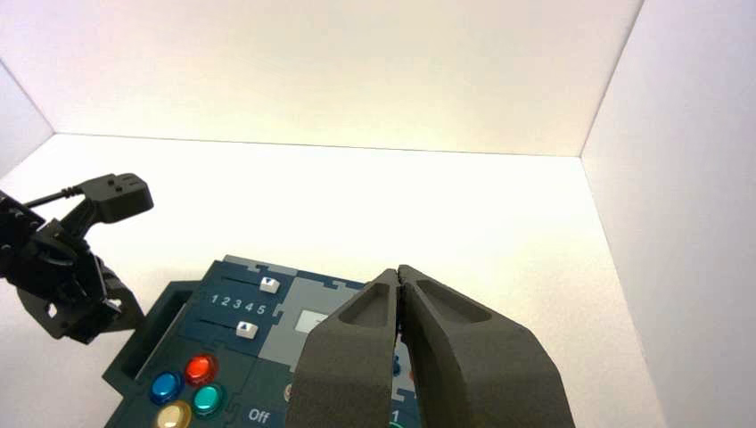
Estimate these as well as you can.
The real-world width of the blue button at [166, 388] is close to three centimetres.
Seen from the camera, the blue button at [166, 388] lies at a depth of thirty-six centimetres.
